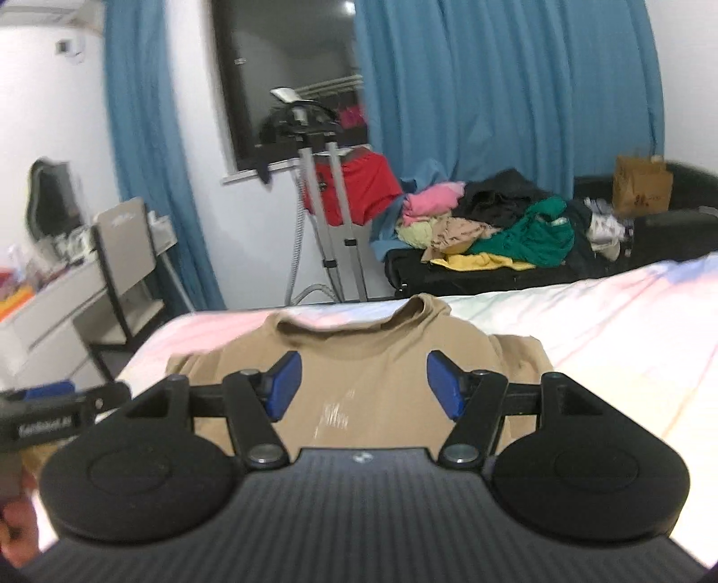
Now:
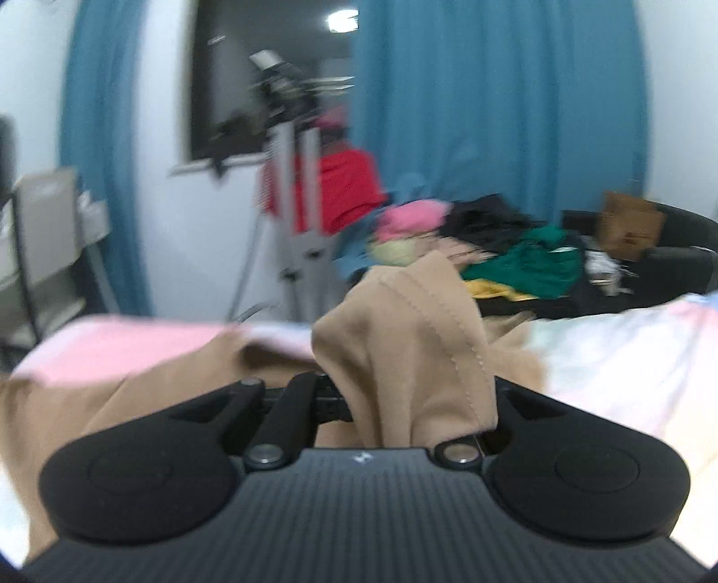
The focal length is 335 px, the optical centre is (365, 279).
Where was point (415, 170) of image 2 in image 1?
[432, 157]
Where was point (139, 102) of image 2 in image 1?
[182, 126]
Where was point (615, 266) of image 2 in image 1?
[621, 229]
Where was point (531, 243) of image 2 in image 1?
[533, 216]
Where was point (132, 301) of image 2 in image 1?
[203, 293]
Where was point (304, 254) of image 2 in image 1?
[342, 243]
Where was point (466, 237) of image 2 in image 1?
[476, 215]
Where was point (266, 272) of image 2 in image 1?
[314, 259]
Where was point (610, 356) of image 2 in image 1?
[523, 321]
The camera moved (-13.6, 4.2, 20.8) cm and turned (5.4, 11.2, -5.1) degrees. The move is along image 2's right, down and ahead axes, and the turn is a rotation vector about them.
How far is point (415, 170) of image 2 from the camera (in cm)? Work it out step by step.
Same point in image 1: (432, 157)
Lens distortion: too large to triangulate
Depth ≈ 124.6 cm
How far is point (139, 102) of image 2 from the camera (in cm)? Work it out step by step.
Same point in image 1: (182, 126)
Lens distortion: too large to triangulate
Depth ≈ 116.8 cm
